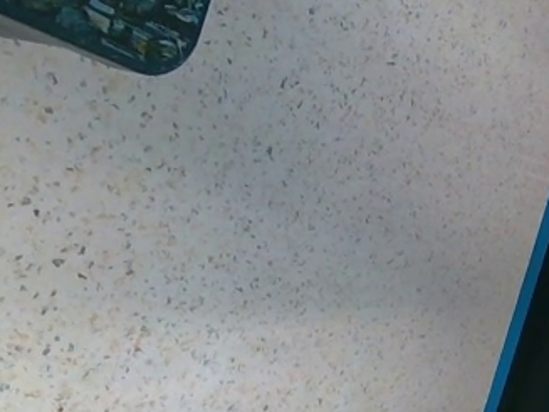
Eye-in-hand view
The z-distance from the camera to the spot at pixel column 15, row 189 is 9.1 in.
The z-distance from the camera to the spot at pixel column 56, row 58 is 9.1 in.
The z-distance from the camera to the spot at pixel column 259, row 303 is 13.1 in.
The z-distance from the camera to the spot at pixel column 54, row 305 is 9.9 in.
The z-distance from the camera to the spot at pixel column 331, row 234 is 14.4 in.
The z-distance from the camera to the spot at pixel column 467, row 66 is 16.9 in.
